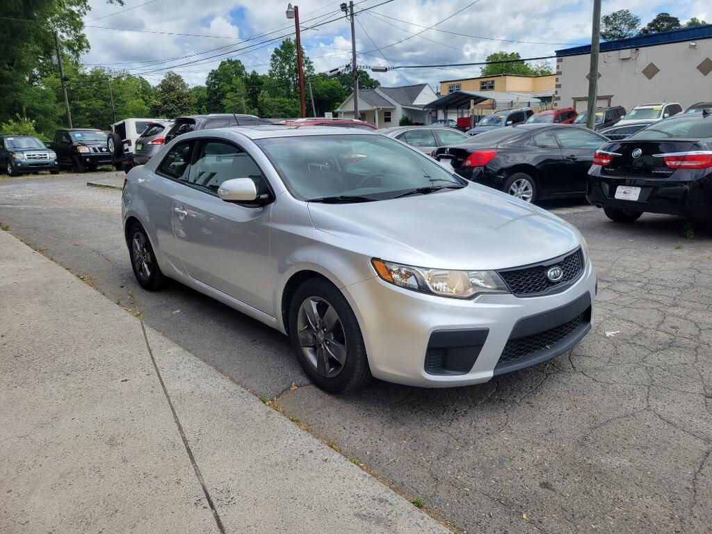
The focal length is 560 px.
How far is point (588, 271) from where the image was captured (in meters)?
3.33

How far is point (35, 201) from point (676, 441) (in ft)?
43.5

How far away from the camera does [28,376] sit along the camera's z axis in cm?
344

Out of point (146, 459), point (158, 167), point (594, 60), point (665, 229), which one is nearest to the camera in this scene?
point (146, 459)

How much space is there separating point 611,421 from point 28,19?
23.7 metres

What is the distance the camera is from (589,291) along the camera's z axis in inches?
129

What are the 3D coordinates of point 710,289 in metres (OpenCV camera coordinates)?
(3.00, 0.19, 4.75)

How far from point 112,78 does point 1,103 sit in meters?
46.0

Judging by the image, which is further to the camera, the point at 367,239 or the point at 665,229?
the point at 665,229

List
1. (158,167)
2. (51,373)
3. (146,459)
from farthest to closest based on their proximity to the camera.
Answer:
(158,167), (51,373), (146,459)

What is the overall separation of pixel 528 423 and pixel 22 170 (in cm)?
2258

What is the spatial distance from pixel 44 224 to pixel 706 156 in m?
9.44

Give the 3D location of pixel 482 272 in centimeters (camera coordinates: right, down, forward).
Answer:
(62, 3, 276)

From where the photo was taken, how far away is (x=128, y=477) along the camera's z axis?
244 cm

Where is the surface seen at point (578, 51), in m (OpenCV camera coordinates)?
(12.71, -12.35, 32.03)

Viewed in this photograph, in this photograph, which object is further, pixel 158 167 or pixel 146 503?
pixel 158 167

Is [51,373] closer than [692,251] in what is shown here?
Yes

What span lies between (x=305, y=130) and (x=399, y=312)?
205 centimetres

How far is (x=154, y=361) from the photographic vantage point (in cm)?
362

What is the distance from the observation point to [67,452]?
2.62m

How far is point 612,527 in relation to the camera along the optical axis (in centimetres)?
215

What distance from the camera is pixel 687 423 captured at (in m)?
2.83

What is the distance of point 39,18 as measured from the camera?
21.2 m
